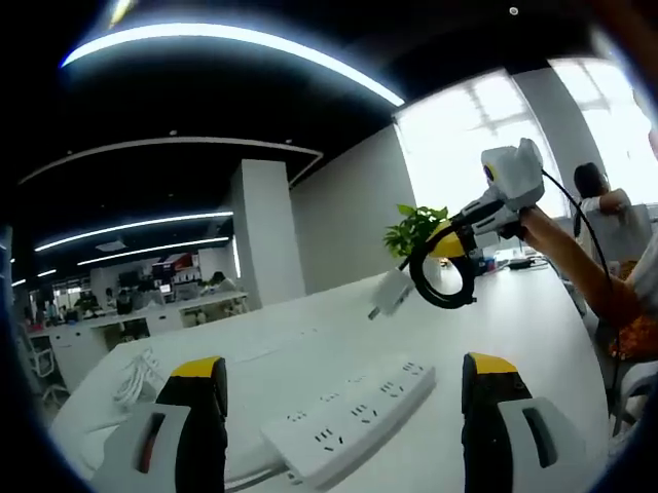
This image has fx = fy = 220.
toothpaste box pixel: no toothpaste box in this image
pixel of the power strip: [355, 415]
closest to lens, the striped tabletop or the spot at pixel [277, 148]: can't see any striped tabletop
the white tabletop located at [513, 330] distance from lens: 0.3 metres
